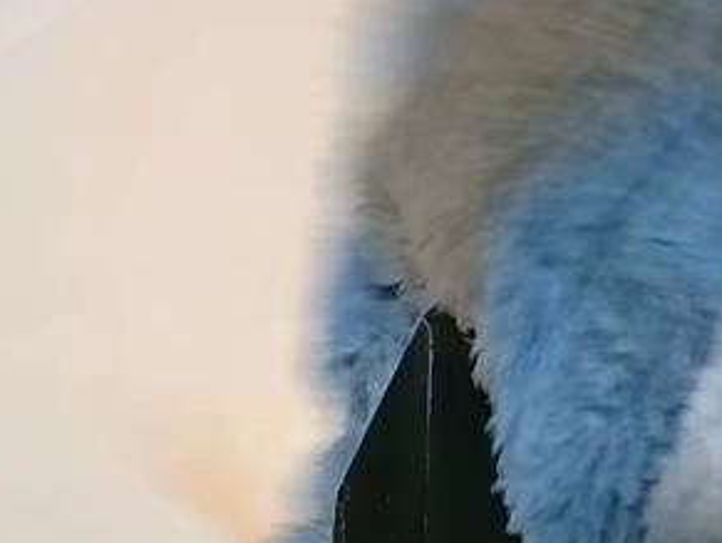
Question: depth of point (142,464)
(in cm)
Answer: Its depth is about 24.7 centimeters.

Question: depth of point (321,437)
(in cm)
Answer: Its depth is about 22.0 centimeters.

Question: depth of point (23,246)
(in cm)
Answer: Its depth is about 27.3 centimeters.

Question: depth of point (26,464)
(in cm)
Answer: Its depth is about 26.9 centimeters.

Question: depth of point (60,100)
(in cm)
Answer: Its depth is about 26.9 centimeters.

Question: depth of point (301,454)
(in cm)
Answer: Its depth is about 22.2 centimeters.

